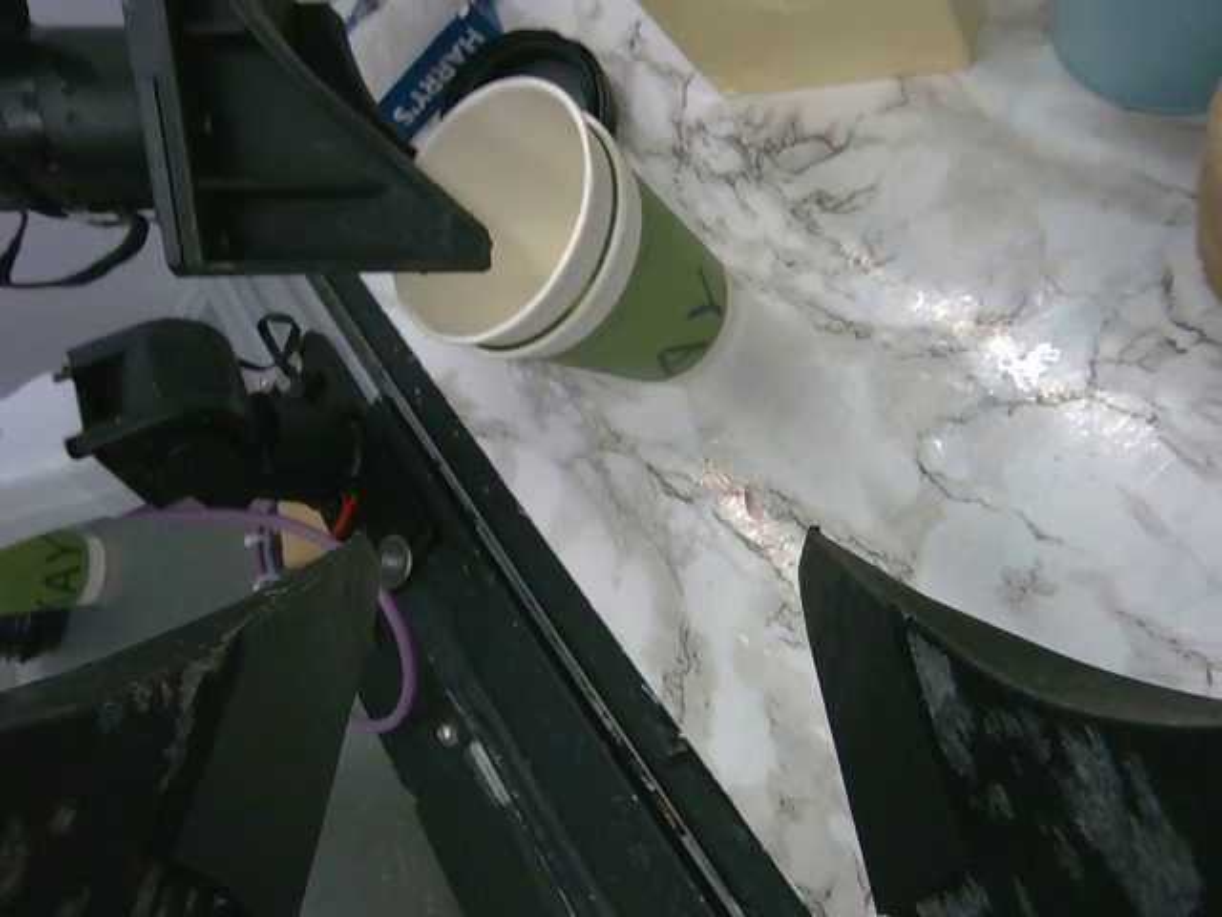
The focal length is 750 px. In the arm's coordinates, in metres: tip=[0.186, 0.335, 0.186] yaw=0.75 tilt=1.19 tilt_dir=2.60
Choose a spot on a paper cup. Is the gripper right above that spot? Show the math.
Paper cup: pixel (516, 153)
Where the gripper would land: (856, 594)
Error right in the image ≈ -0.062 m
Error up in the image ≈ 0.144 m
Image right, in the arm's axes = (cos(yaw), sin(yaw)) = (cos(0.75), sin(0.75)) = (0.732, 0.682)
Image up, in the arm's axes = (-sin(yaw), cos(yaw)) = (-0.682, 0.732)
Move = error right · image right + error up · image up = -0.062 · (0.732, 0.682) + 0.144 · (-0.682, 0.732) = (-0.144, 0.063) m
Goal = tip + move = (0.186, 0.335) + (-0.144, 0.063) = (0.042, 0.398) m
Length of the move = √((-0.144)² + 0.063²) = 0.157 m
Lined up (within 0.02 m)? 0.157 ≥ 0.02, so no
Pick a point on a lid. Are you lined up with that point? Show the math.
Lid: pixel (531, 52)
Where the gripper would land: (856, 594)
Error right in the image ≈ -0.130 m
Error up in the image ≈ 0.280 m
Image right, in the arm's axes = (cos(yaw), sin(yaw)) = (cos(0.75), sin(0.75)) = (0.732, 0.682)
Image up, in the arm's axes = (-sin(yaw), cos(yaw)) = (-0.682, 0.732)
Move = error right · image right + error up · image up = -0.130 · (0.732, 0.682) + 0.280 · (-0.682, 0.732) = (-0.286, 0.116) m
Goal = tip + move = (0.186, 0.335) + (-0.286, 0.116) = (-0.100, 0.451) m
Length of the move = √((-0.286)² + 0.116²) = 0.309 m
Lined up (within 0.02 m)? 0.309 ≥ 0.02, so no
